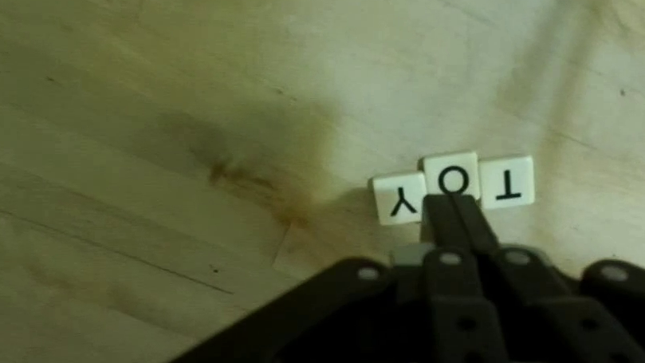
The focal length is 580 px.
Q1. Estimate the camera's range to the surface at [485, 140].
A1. 20.4cm.

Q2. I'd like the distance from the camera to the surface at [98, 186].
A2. 22.2cm.

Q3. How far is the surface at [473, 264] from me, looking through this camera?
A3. 12.5cm.

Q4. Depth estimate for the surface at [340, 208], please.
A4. 21.8cm.

